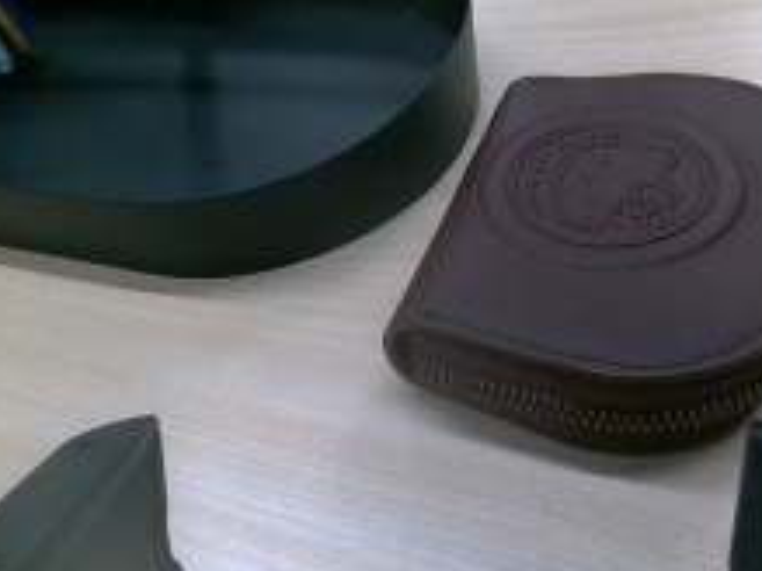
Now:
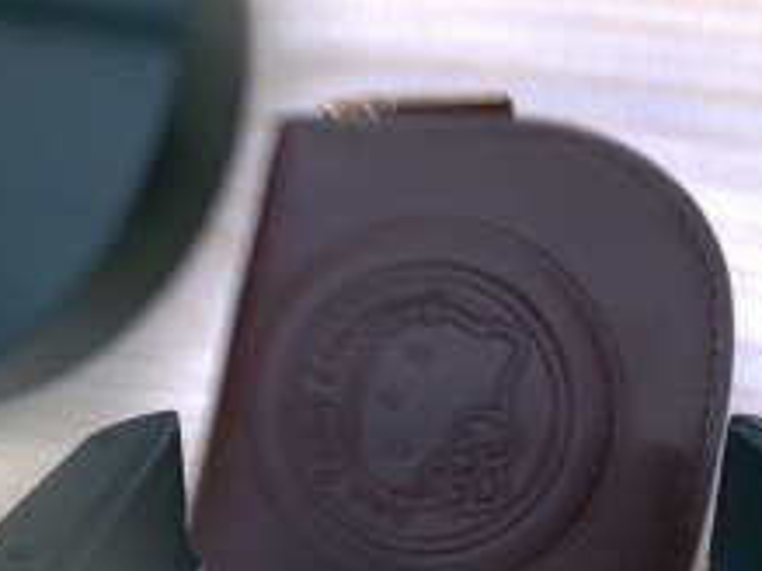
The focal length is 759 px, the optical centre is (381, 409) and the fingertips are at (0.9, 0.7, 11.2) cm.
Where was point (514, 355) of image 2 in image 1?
[670, 157]
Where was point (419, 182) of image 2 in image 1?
[602, 93]
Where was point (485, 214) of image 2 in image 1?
[649, 103]
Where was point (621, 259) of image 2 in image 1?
[747, 121]
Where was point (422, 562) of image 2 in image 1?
[605, 252]
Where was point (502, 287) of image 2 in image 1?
[663, 130]
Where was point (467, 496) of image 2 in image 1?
[641, 221]
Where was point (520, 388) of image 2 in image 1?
[675, 172]
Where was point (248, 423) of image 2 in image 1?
[480, 194]
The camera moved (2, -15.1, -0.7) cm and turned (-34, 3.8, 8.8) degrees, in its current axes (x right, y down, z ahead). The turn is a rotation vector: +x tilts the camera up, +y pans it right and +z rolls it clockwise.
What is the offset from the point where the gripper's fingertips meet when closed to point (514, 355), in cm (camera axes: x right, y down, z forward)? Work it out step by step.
Match in image 1: (670, 157)
Lens distortion: small
Corrected for the turn = (670, 157) rotated by (34, -3.8, -8.8) degrees = (648, -628)
Parallax in y = -628 − 355 = -983 px
Pixels from centre = -628 − 409 = -1037 px
Depth = (focal length × move down − pixels from centre × move ahead) / parallax = (759 × (-15.1) − (-1037) × (-0.7)) / (-983) = (-11460.9 − 725.9) / (-983) = -12186.8 / (-983) = 12.4 cm
Right of the camera = (x − centre x) × depth / focal length = (514 − 381) × 12.4 / 759 = 2.2 cm
Down from the camera = (y − centre y) × depth / focal length = (355 − 409) × 12.4 / 759 = -0.9 cm
From the fingertips = (right, down, depth) − fingertips = (2.2, -0.9, 12.4) − (0.9, 0.7, 11.2) = (1.3, -1.6, 1.2) cm
Between the fingers? no
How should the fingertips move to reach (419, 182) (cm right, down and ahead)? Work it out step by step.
Match in image 1: (602, 93)
Lens distortion: small
Corrected for the turn = (602, 93) rotated by (34, -3.8, -8.8) degrees = (544, -782)
Parallax in y = -782 − 182 = -964 px
Pixels from centre = -782 − 409 = -1191 px
Depth = (focal length × move down − pixels from centre × move ahead) / parallax = (759 × (-15.1) − (-1191) × (-0.7)) / (-964) = (-11460.9 − 833.7) / (-964) = -12294.6 / (-964) = 12.8 cm
Right of the camera = (x − centre x) × depth / focal length = (419 − 381) × 12.8 / 759 = 0.6 cm
Down from the camera = (y − centre y) × depth / focal length = (182 − 409) × 12.8 / 759 = -3.8 cm
From the fingertips = (right, down, depth) − fingertips = (0.6, -3.8, 12.8) − (0.9, 0.7, 11.2) = (-0.3, -4.5, 1.6) cm
Between the fingers? no
